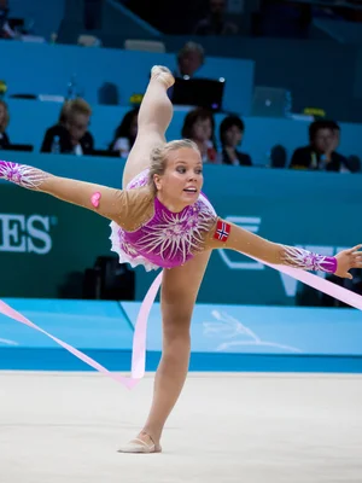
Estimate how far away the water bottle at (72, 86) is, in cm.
1981.2
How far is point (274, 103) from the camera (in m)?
20.484
